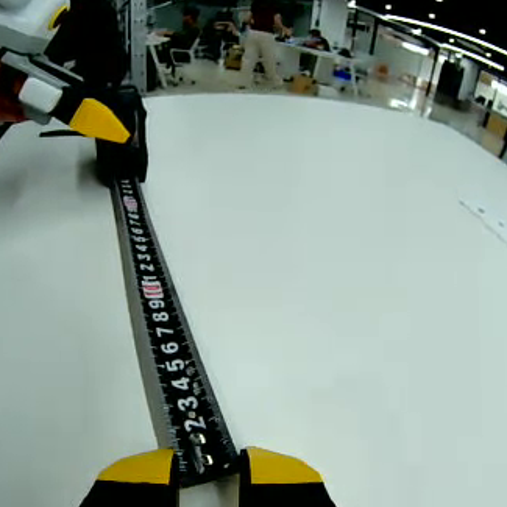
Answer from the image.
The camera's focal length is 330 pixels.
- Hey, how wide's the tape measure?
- roughly 0.028 meters
